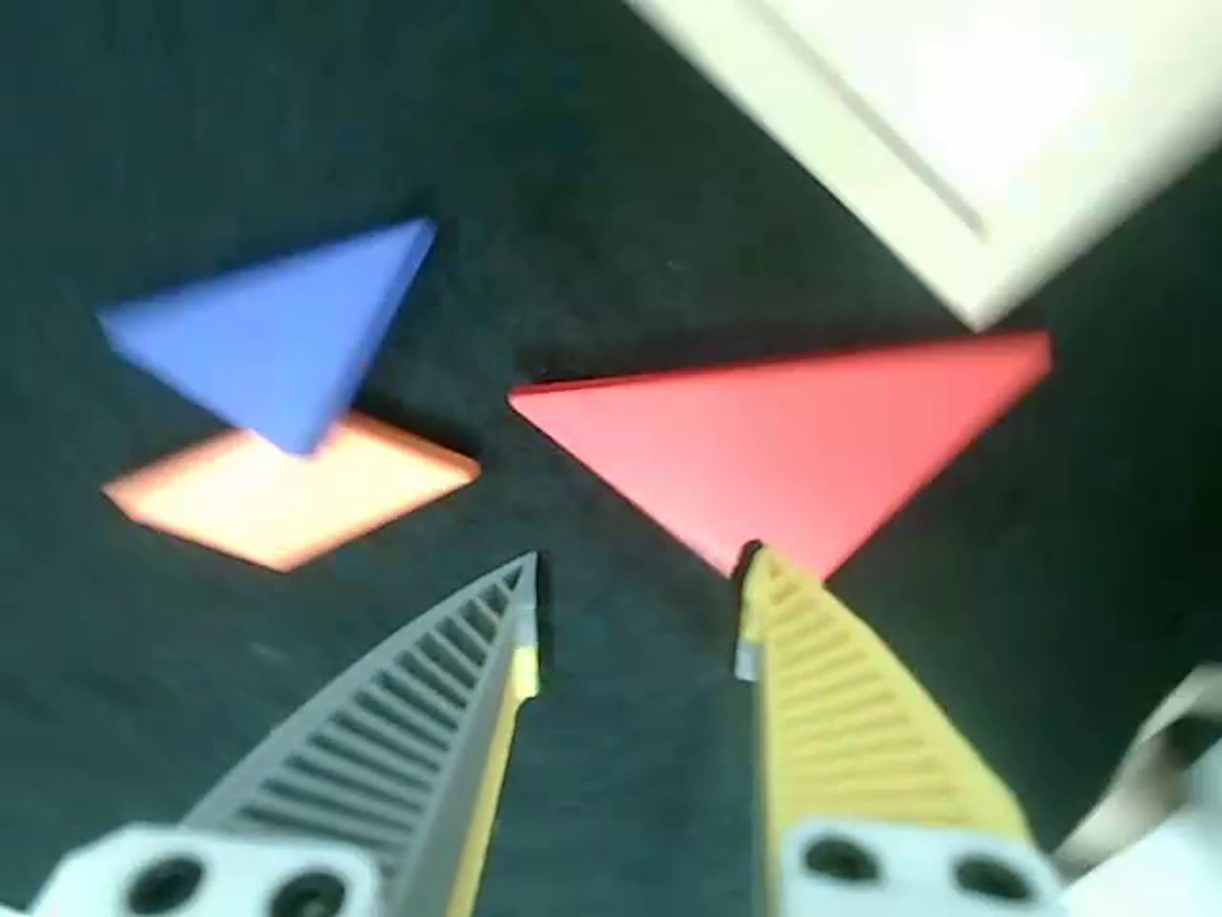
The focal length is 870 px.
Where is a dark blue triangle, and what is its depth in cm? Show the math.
Position in the image: (270, 342)
Edge pixels: (264, 263), (316, 443)
Apparent size = √((316 - 264)² + (443 - 263)²) = 187 px
Actual size ≈ 3.5 cm
Depth = focal length · actual size / apparent size = 870 · 3.5 / 187 = 16.3 cm
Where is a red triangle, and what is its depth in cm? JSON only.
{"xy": [791, 453], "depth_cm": 16.7}
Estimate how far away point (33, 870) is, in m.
0.243
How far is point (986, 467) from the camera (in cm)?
16.7
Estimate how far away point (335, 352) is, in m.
0.161
